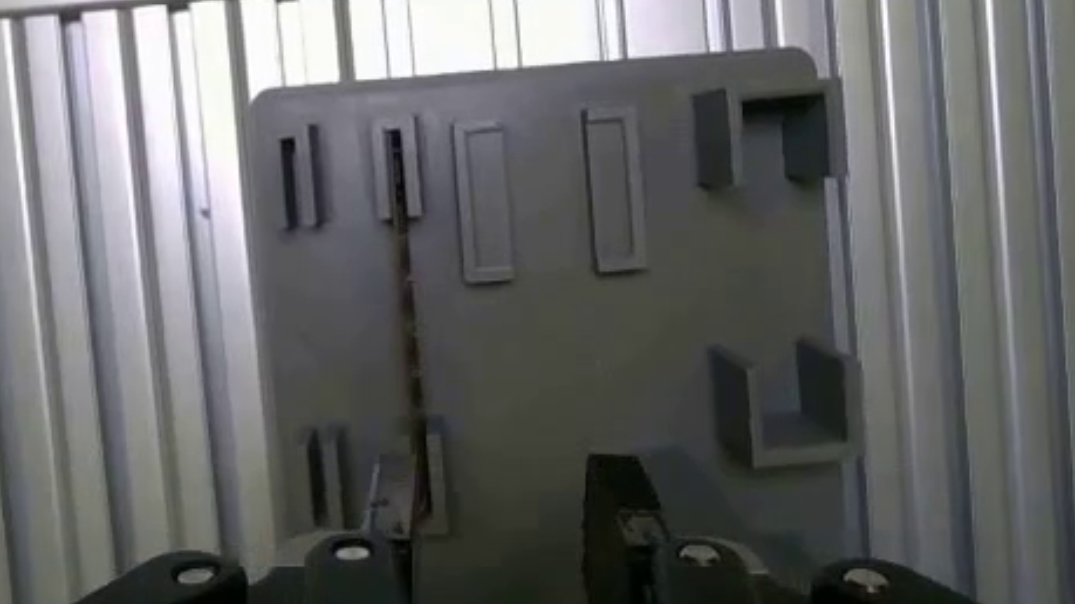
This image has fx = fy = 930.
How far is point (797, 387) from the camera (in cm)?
33.8
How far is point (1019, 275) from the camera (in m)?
0.346
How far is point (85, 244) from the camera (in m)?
0.341
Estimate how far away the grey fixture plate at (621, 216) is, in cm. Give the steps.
True size ≈ 20.8 cm
Edge pixels: (268, 382), (833, 335)
Apparent size = √((833 − 268)² + (382 − 335)²) = 567 px
Depth = focal length × true size / apparent size = 930 × 20.8 / 567 = 34.1 cm
